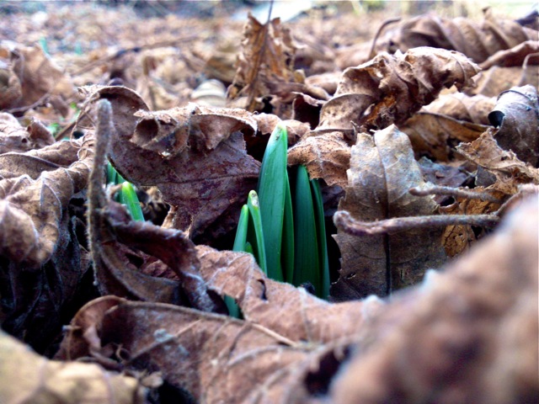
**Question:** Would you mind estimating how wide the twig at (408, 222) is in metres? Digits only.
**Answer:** 0.004

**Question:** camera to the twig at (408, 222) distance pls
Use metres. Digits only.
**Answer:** 0.220

